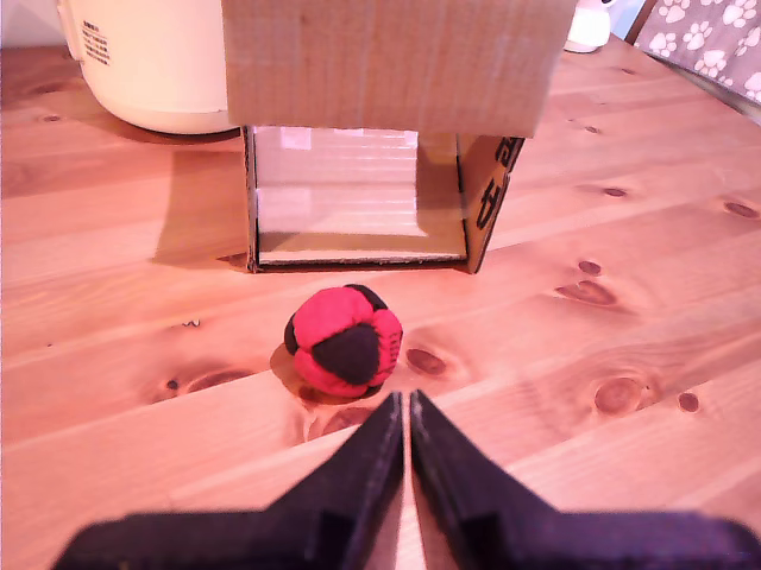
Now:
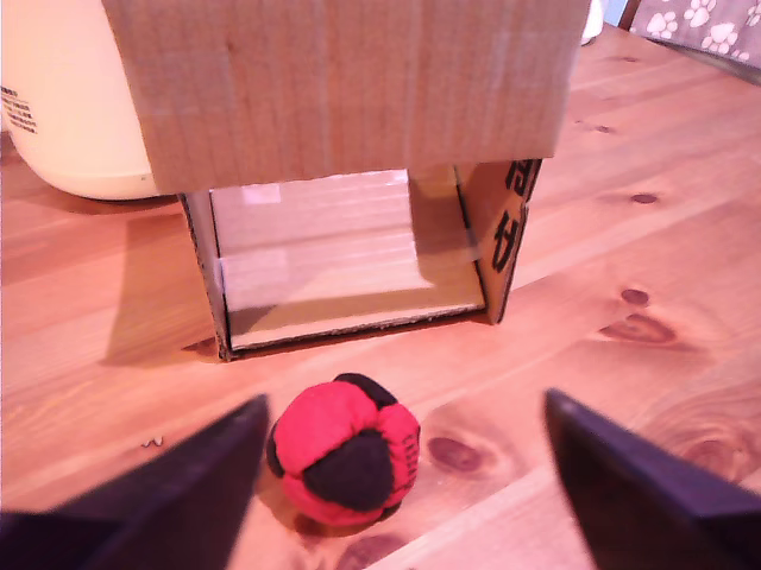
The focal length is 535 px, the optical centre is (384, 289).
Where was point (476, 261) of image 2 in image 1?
[464, 220]
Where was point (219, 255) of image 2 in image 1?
[256, 186]
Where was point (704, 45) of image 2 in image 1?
[696, 68]
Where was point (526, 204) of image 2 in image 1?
[508, 174]
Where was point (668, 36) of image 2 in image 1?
[667, 55]
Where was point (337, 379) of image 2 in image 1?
[345, 286]
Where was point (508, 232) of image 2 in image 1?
[492, 196]
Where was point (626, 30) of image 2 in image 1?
[630, 44]
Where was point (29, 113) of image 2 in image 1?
[105, 47]
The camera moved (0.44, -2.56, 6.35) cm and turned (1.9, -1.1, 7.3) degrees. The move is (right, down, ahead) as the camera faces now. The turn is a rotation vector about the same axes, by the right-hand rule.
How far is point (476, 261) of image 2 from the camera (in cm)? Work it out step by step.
In image 1: (464, 220)
Lens distortion: small
With the camera's turn undone = (464, 220) rotated by (-1.9, 1.1, -7.3) degrees = (466, 228)
Shift in y = 228 - 261 = -33 px
Pixels from centre = 228 - 289 = -61 px
Depth = (focal length * move down - pixels from centre * move ahead) / shift = (535 * (-2.56) - (-61) * 6.35) / (-33) = (-1369.6 - (-387.35)) / (-33) = -982.25 / (-33) = 29.8 cm
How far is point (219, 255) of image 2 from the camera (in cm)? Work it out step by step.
In image 1: (256, 186)
Lens distortion: small
With the camera's turn undone = (256, 186) rotated by (-1.9, 1.1, -7.3) degrees = (257, 221)
Shift in x = 257 - 219 = 38 px
Pixels from centre = 257 - 384 = -127 px
Depth = (focal length * move right - pixels from centre * move ahead) / shift = (535 * 0.44 - (-127) * 6.35) / 38 = (235.4 - (-806.45)) / 38 = 1041.85 / 38 = 27.4 cm
